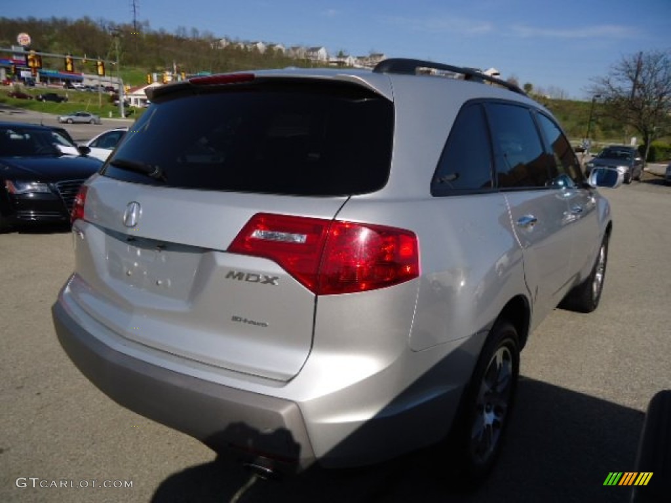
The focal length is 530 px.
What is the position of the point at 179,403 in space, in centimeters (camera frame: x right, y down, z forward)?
(-56, 55, 191)

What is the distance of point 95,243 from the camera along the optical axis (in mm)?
2418

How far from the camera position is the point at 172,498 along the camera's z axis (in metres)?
2.31

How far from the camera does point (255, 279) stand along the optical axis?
6.01 feet

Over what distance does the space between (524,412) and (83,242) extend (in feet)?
8.52

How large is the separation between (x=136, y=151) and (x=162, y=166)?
1.00 ft

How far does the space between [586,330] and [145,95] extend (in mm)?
3908

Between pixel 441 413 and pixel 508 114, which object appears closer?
pixel 441 413

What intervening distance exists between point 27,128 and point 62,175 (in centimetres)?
209

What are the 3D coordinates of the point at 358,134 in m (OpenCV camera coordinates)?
(0.09, -0.44, 1.99)

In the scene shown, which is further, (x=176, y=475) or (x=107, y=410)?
(x=107, y=410)

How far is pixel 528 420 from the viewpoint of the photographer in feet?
10.1

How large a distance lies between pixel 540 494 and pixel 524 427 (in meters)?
0.59

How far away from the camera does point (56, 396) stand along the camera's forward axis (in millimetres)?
3076

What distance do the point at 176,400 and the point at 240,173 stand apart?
34.3 inches

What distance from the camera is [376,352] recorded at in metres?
1.80

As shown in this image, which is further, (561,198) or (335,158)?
(561,198)

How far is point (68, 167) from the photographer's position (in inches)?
297

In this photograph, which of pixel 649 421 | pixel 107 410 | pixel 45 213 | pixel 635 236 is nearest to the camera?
pixel 649 421

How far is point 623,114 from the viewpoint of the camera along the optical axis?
125ft

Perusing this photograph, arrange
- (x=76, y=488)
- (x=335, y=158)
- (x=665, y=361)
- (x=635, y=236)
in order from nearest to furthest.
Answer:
(x=335, y=158)
(x=76, y=488)
(x=665, y=361)
(x=635, y=236)

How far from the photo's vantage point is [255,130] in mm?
2164

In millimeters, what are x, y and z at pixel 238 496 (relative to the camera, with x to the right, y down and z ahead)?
(-427, 1073, 2330)
